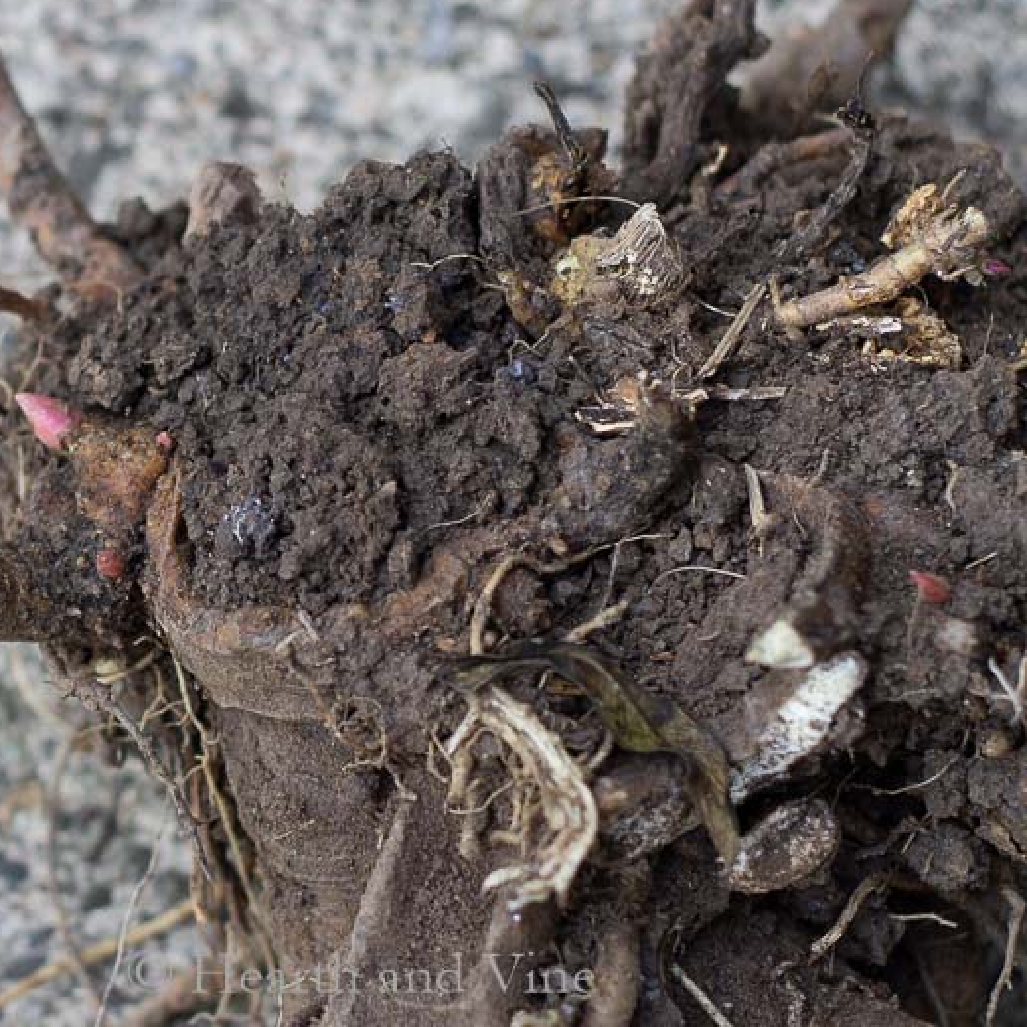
Quick one: depth of the dried leaf fragment at column 632, row 723 in centimetres? Digits only.
Answer: 28.6
What's the distance from my viewpoint to the point at column 785, row 346 in centimetres? Digits only.
Answer: 31.3
I want to know how far the point at column 571, row 186 is from the dried leaf fragment at column 632, row 723. (Unit: centimetres) Digits only.
Answer: 8.2
How far is the point at column 777, row 542 from where the picture was taken in centimetres? Digits only.
Answer: 29.6
